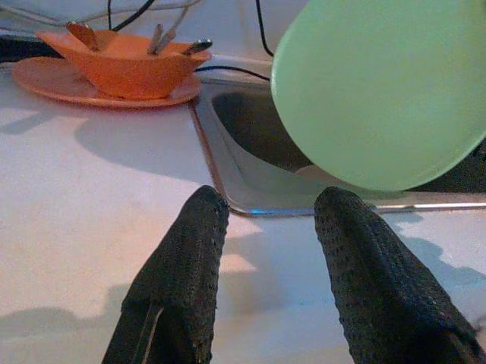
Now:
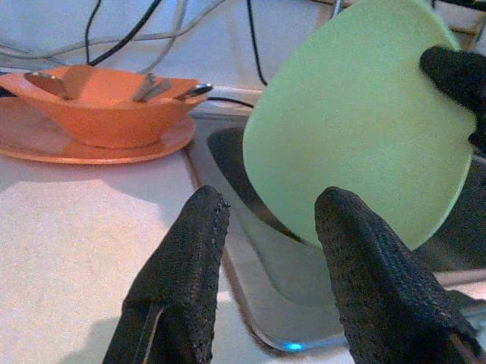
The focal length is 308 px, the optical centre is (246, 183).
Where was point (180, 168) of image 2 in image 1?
[186, 116]
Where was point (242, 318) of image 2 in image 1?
hidden
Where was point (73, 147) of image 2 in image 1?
[98, 95]
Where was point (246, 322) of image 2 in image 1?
hidden
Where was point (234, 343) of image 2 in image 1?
hidden
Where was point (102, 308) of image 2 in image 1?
[121, 189]
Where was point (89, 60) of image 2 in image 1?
[111, 27]
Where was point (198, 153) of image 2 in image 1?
[203, 107]
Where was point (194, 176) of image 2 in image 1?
[197, 122]
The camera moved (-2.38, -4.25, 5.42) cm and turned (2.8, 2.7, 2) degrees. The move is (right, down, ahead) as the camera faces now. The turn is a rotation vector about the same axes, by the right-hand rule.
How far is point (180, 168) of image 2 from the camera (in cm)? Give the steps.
Match in image 1: (186, 116)
Lens distortion: small
With the camera's turn undone = (186, 116) rotated by (-2.8, -2.7, -2) degrees = (169, 133)
Shift in y = 133 - 168 = -35 px
Pixels from centre = 133 - 183 = -50 px
Depth = (focal length * move down - pixels from centre * move ahead) / shift = (308 * (-4.25) - (-50) * 5.42) / (-35) = (-1309 - (-271)) / (-35) = -1038 / (-35) = 29.7 cm
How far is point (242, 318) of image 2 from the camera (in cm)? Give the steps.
Match in image 1: hidden, so can't triangulate
Depth ≈ 15.0 cm
